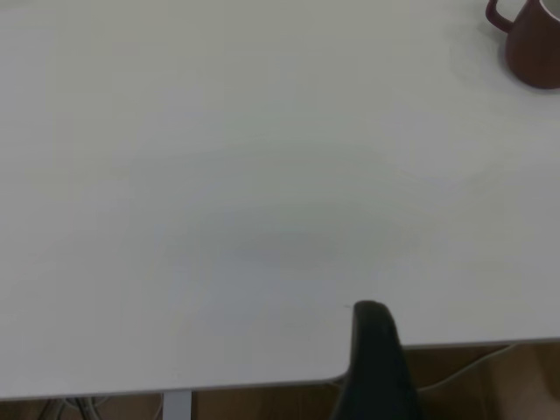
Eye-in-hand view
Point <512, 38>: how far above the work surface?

3 centimeters

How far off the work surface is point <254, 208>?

0 centimeters

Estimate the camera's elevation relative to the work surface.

47 centimeters

